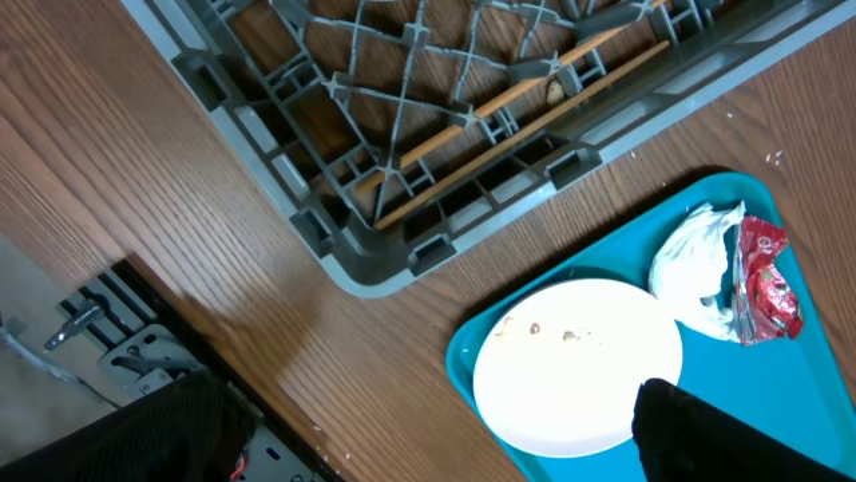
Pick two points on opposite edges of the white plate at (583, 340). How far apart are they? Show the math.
Physical size ≈ 18.5 cm
Opposite edges: (508, 443), (641, 290)
Apparent size = √((641 - 508)² + (443 - 290)²) = 203 px
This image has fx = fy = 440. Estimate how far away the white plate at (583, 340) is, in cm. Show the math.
Distance from the camera = focal length × physical size / apparent size = 440 × 18.5 / 203 = 40.1 cm
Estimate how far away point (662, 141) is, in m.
0.341
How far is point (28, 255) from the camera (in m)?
0.340
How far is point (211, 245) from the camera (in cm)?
34.8
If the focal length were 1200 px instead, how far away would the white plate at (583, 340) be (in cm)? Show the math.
Distance from the camera = focal length × physical size / apparent size = 1200 × 18.5 / 203 = 109.4 cm
